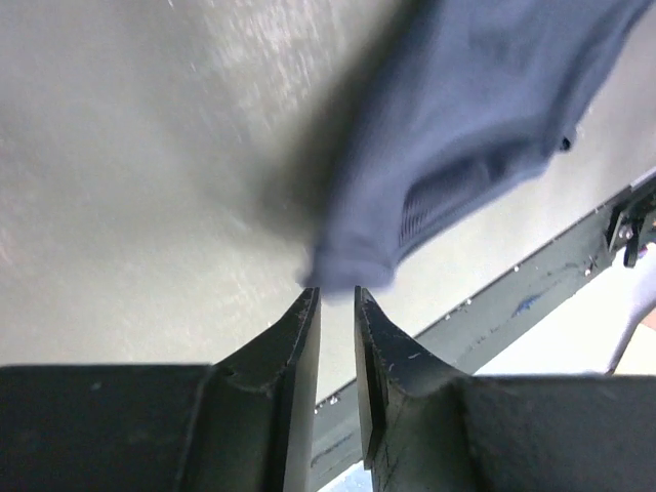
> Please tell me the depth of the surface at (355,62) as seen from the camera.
~0.16 m
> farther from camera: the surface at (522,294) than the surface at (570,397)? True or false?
true
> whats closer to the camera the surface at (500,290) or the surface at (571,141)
the surface at (571,141)
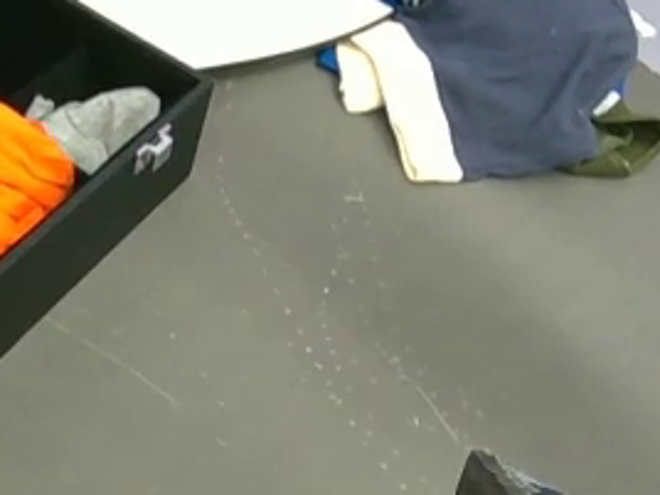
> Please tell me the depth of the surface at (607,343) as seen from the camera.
~0.62 m
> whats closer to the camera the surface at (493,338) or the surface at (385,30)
the surface at (493,338)
